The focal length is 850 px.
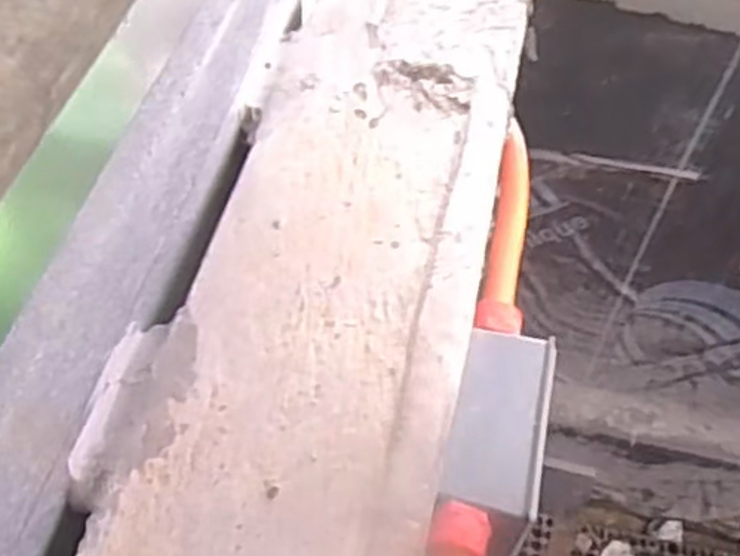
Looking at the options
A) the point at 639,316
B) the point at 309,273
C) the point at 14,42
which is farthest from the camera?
the point at 639,316

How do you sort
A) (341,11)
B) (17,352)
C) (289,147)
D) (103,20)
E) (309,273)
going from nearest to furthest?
(103,20) → (17,352) → (309,273) → (289,147) → (341,11)

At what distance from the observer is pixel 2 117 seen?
0.145 meters

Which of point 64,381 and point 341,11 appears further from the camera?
point 341,11

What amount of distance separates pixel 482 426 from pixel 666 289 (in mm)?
787

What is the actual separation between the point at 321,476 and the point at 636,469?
1185 mm

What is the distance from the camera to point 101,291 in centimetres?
41.0

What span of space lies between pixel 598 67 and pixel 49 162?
1.888 feet

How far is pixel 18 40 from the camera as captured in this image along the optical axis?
0.148 meters

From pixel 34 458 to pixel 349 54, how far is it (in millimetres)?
362

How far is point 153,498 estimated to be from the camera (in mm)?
413

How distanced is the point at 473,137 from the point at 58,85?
1.397 feet

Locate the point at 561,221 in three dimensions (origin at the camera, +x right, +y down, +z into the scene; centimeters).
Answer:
(24.7, -7.3, 111.2)

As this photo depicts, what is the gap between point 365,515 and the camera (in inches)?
16.16

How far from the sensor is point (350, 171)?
54.6cm

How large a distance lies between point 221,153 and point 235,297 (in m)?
0.114

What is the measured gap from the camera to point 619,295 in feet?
4.016

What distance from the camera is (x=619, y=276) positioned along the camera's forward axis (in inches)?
46.56

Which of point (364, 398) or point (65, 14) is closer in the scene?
point (65, 14)

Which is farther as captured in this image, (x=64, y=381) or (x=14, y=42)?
(x=64, y=381)

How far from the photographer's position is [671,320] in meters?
1.244

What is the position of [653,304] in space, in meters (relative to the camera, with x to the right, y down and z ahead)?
(0.401, 0.037, 1.228)

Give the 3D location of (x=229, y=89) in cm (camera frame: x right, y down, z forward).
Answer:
(-9.1, -12.1, 53.9)
